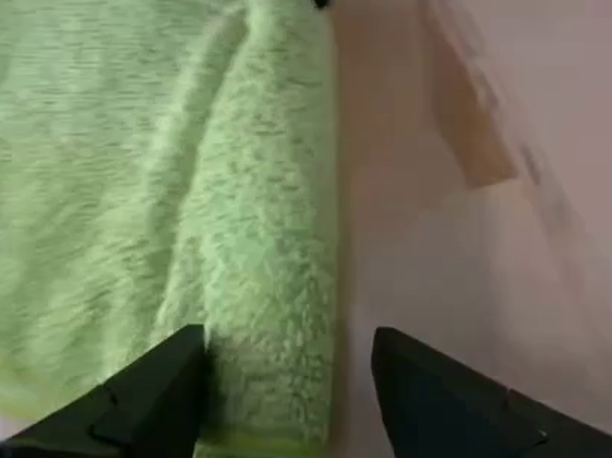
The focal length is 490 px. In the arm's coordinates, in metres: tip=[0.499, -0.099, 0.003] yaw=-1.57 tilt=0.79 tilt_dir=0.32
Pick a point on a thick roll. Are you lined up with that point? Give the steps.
Thick roll: at (273, 278)
Spot straight below the gripper: (299, 350)
Gap right in the image ≈ -0.002 m
Gap up in the image ≈ 0.011 m
Image right, in the arm's axes = (cos(yaw), sin(yaw)) = (cos(-1.57), sin(-1.57)) = (0.001, -1.000)
Image up, in the arm's axes = (-sin(yaw), cos(yaw)) = (1.000, 0.001)
Move = gap right × image right + gap up × image up = -0.002 × (0.001, -1.000) + 0.011 × (1.000, 0.001) = (0.011, 0.002) m
Target = tip + move = (0.499, -0.099) + (0.011, 0.002) = (0.510, -0.097) m
Length of the move = √(0.011² + 0.002²) = 0.011 m
Lined up (within 0.02 m)? 0.011 < 0.02, so yes
